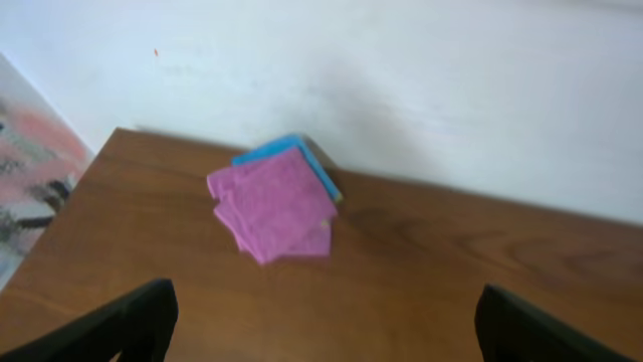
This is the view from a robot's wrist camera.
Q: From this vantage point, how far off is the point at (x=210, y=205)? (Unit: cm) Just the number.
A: 61.2
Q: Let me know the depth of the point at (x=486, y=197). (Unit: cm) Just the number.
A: 65.4
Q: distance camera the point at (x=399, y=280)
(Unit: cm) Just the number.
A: 54.9
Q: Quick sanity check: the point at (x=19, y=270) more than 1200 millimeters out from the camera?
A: nope
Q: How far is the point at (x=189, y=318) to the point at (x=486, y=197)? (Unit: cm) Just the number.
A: 58.6
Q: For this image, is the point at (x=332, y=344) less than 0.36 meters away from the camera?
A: nope
